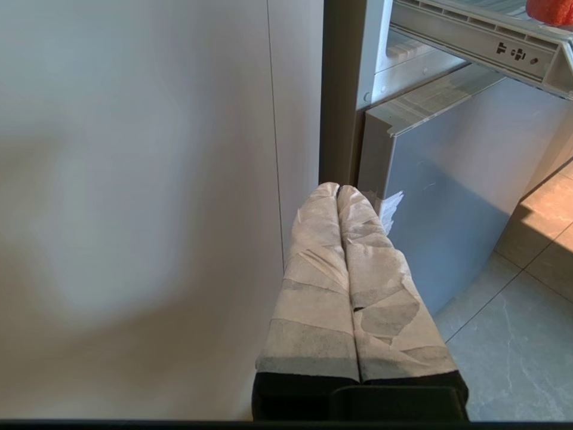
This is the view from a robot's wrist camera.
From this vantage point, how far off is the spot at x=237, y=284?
50.9 centimeters
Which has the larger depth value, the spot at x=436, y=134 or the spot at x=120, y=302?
the spot at x=436, y=134
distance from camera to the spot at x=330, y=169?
52.6 centimeters
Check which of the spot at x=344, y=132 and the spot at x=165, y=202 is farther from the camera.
the spot at x=344, y=132
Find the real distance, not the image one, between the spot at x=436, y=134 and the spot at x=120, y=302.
39.8 centimeters
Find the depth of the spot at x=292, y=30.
35.0 centimeters
